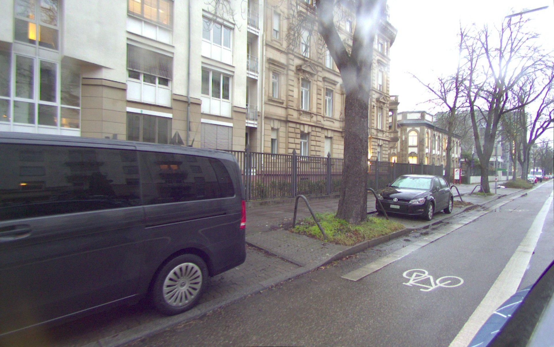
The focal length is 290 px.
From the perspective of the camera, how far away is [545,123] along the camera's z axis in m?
37.6

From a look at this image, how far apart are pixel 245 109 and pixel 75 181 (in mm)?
15476

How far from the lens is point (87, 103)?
12.1m

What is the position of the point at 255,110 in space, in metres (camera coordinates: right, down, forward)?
(-1.15, -3.69, 18.29)

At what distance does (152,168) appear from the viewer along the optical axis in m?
2.96

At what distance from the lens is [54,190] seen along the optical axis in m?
2.43

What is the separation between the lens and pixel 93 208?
99.0 inches

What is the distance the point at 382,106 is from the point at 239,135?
19631mm

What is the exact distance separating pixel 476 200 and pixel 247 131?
45.7ft

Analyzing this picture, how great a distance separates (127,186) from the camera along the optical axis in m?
2.80

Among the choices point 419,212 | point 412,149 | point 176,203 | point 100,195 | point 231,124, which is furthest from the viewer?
point 412,149

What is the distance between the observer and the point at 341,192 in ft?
24.2

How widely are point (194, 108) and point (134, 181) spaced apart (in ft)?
43.0

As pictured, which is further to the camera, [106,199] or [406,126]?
[406,126]

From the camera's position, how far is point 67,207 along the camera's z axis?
2.41 meters

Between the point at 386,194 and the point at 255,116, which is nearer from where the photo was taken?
the point at 386,194

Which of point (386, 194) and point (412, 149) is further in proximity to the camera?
point (412, 149)

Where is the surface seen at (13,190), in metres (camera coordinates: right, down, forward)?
(-1.96, 0.15, 2.16)

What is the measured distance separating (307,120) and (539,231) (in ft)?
50.6

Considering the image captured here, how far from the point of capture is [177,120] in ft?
47.9

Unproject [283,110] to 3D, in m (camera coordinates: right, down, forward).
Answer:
(0.72, -3.97, 19.98)

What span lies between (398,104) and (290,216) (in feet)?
91.6

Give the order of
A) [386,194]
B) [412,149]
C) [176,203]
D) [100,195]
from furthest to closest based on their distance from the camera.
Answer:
[412,149] > [386,194] > [176,203] > [100,195]
